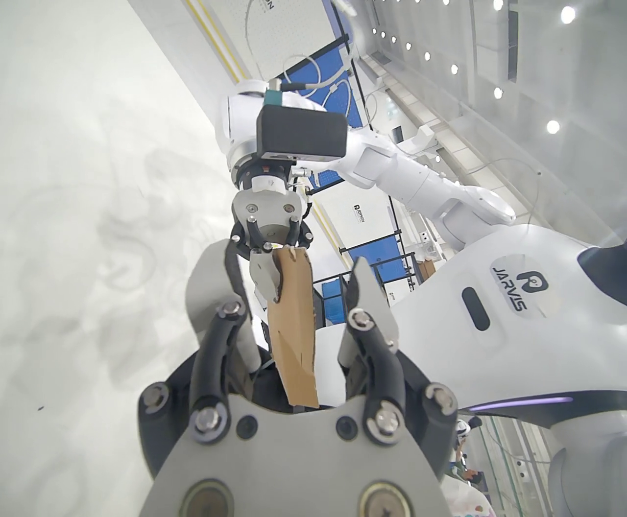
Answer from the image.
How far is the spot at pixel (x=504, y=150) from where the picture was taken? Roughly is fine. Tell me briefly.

Looks like 3.83 m.

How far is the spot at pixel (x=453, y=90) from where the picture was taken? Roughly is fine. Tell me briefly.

Looks like 4.37 m.

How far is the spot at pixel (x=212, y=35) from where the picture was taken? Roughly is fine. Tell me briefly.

Looks like 2.20 m.

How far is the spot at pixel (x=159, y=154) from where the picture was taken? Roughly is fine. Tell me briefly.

Looks like 0.39 m.

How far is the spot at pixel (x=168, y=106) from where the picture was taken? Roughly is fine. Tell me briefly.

Looks like 0.44 m.

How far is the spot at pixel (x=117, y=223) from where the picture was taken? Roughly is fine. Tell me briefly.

Looks like 0.29 m.

